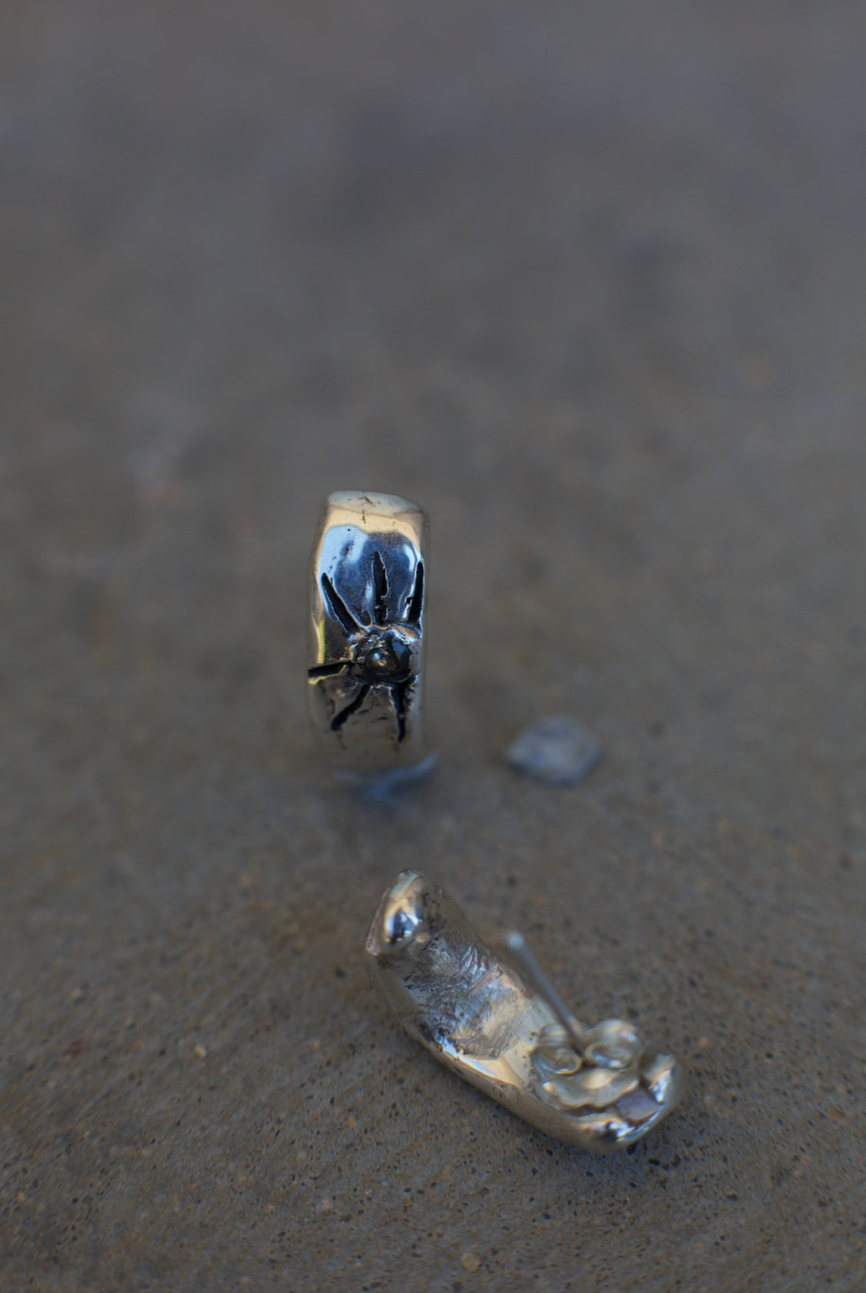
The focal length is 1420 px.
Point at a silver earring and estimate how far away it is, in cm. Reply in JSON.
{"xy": [513, 1024], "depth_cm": 6.7}
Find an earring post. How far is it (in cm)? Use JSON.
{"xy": [547, 989], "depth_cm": 6.7}
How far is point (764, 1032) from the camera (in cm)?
6.9
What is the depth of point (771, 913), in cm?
7.5
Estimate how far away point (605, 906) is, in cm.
7.5
